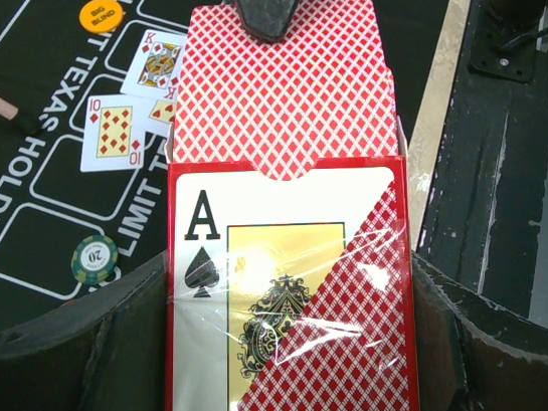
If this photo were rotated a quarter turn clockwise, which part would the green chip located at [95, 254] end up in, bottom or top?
top
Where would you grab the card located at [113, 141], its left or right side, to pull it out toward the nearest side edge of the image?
left
